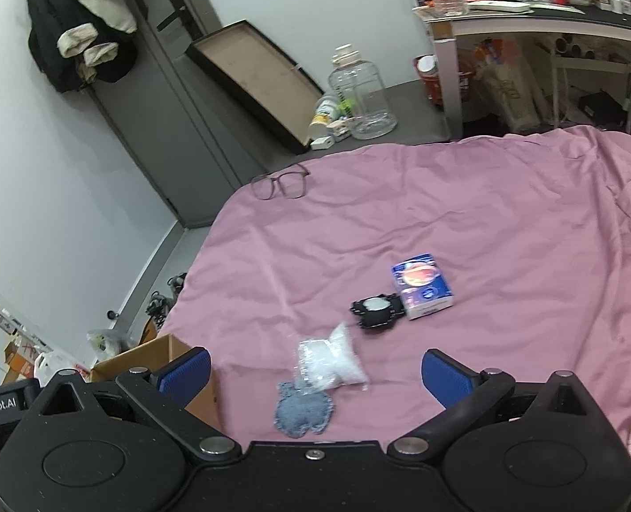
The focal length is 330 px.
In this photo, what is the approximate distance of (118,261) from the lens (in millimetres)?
1338

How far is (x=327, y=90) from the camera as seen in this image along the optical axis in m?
1.019

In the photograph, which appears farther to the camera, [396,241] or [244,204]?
[244,204]

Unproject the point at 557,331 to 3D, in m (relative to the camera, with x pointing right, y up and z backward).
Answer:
(0.244, -0.073, -0.262)

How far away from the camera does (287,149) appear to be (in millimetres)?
845

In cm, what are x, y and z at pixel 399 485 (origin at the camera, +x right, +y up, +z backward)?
(1.4, -3.9, -4.5)

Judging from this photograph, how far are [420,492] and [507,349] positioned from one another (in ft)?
0.963

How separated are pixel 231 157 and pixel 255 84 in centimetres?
57.8

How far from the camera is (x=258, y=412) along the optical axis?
1.146ft

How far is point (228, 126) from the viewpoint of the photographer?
72.8 centimetres

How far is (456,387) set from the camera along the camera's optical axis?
3.73 inches

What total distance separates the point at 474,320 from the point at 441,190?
0.228m

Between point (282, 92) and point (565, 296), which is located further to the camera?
point (282, 92)

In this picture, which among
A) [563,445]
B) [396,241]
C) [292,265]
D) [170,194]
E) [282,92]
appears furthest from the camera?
[170,194]

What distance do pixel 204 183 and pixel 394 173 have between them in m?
1.162

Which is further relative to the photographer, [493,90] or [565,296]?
[493,90]

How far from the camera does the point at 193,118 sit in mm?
1211

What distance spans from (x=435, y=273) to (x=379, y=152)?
314mm

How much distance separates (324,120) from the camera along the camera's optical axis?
819mm

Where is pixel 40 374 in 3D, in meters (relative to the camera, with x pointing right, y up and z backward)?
(-1.144, -0.476, -0.949)

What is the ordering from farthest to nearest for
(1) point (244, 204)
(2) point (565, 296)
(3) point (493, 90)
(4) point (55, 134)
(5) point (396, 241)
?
(4) point (55, 134)
(3) point (493, 90)
(1) point (244, 204)
(5) point (396, 241)
(2) point (565, 296)

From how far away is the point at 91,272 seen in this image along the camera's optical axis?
3.944 feet

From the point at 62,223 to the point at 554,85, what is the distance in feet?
5.842
